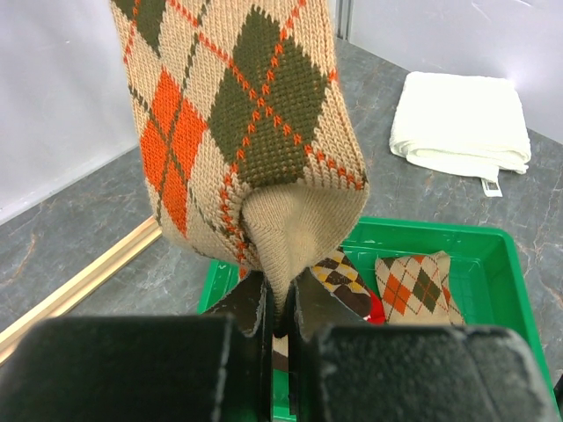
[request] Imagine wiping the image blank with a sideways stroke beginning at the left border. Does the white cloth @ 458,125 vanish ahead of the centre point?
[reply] no
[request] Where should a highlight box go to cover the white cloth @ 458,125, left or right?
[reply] right
